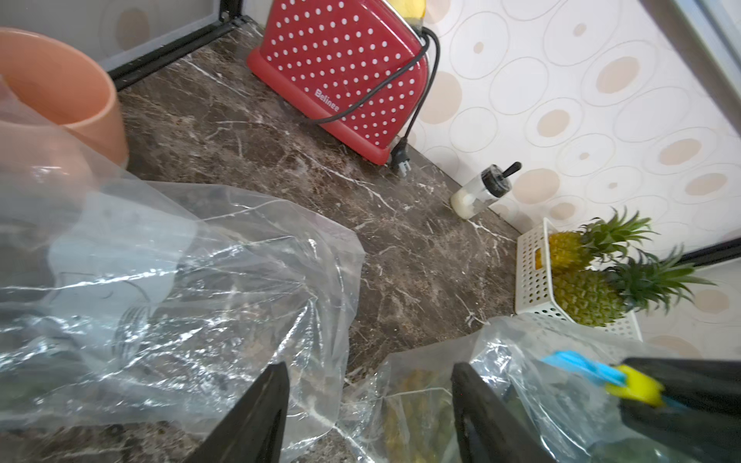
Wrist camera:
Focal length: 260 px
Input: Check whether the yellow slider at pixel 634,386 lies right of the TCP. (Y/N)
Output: Y
